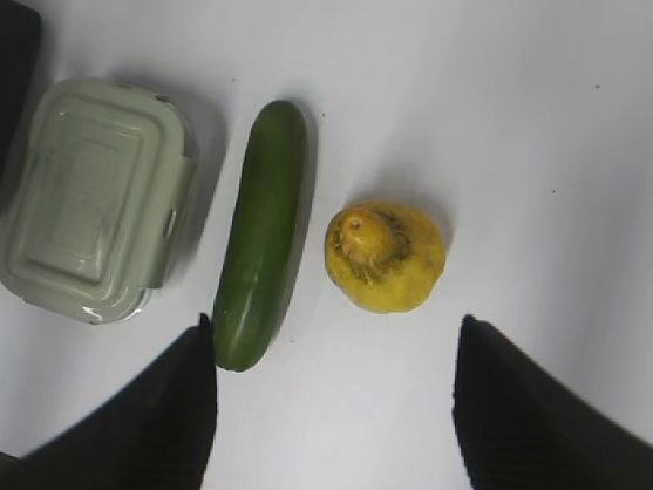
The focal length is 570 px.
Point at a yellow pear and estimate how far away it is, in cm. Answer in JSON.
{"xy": [382, 246], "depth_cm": 30.6}
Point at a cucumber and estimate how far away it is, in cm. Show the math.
Location: (252, 290)
Endpoints: (237, 370), (292, 104)
Apparent span = sqrt((292 - 237)^2 + (370 - 104)^2) = 272 px
Actual span: about 17.6 cm
Distance = focal length * actual span / apparent span = 570 * 17.6 / 272 = 36.9 cm
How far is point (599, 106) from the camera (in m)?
0.371
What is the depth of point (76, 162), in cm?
36.4
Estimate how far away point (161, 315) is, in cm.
41.1
